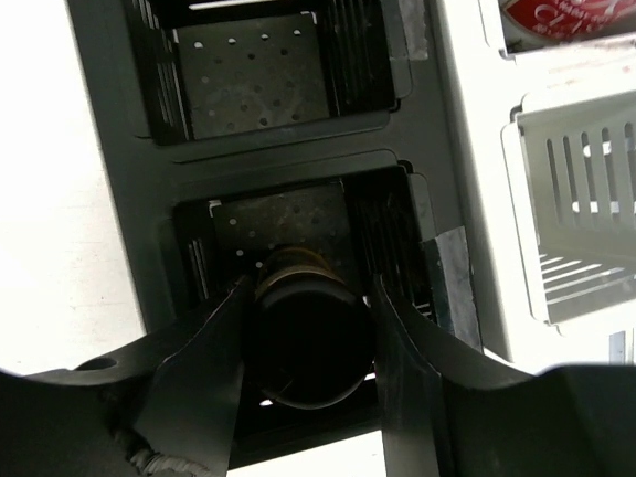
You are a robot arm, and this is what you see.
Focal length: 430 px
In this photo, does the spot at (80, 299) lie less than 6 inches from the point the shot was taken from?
no
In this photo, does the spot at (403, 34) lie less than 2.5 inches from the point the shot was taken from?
no
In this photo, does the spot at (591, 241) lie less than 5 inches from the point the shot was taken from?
no
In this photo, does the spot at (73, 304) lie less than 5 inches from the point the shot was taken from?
no
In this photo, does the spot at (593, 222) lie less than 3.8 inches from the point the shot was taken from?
no
